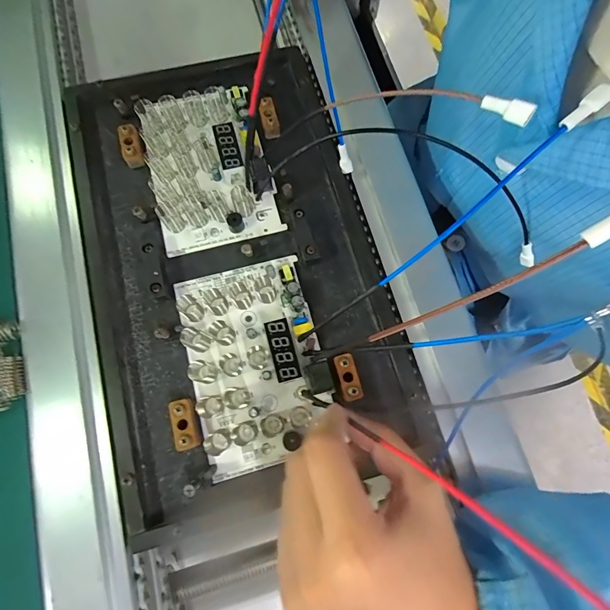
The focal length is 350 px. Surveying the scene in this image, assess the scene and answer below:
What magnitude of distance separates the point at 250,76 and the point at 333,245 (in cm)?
16.7

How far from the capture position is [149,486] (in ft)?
0.736

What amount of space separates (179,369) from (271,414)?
0.070 meters

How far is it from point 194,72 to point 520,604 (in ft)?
1.281

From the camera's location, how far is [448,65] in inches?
10.48

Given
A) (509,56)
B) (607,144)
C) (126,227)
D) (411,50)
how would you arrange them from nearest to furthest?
(607,144), (509,56), (126,227), (411,50)

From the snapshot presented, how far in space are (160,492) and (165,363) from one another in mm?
80

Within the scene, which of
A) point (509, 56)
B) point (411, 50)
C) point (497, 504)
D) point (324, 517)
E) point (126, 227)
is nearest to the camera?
point (324, 517)

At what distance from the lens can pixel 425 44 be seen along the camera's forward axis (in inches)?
52.99

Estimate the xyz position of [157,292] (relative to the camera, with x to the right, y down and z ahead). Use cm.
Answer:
(-10.1, -0.9, 24.3)

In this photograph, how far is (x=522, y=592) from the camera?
0.149m

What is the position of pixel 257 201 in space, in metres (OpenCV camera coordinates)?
(-0.036, -0.080, 0.274)

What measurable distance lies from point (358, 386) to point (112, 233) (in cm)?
21.0

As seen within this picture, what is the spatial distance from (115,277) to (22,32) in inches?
13.03

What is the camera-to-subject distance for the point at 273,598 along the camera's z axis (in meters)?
0.298

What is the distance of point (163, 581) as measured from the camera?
0.791 ft

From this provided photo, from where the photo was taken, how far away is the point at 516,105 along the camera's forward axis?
15.8 centimetres

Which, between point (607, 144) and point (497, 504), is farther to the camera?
point (497, 504)

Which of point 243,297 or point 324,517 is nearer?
point 324,517

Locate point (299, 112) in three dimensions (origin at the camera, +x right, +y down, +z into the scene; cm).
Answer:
(-0.5, -16.4, 30.2)

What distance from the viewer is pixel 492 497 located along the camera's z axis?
0.665ft

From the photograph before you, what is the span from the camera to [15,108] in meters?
0.482

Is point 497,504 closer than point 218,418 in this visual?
Yes
